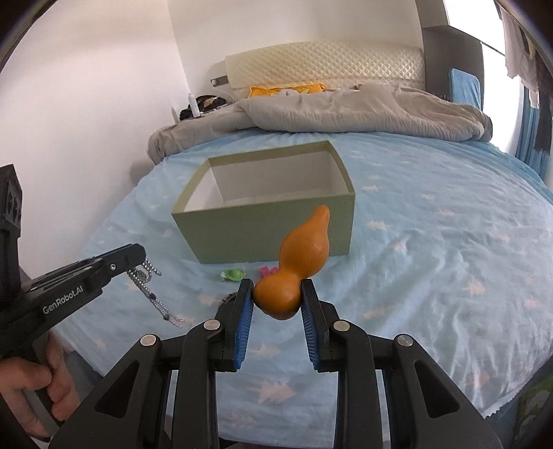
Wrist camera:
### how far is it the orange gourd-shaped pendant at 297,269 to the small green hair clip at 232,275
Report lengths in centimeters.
19.5

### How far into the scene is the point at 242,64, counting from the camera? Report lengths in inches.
54.5

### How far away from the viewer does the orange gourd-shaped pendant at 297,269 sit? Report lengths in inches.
4.6

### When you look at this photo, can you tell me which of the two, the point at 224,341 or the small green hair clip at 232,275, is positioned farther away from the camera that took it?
small green hair clip at 232,275

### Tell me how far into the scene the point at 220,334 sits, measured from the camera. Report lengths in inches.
2.9

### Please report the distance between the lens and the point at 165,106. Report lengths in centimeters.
136.0

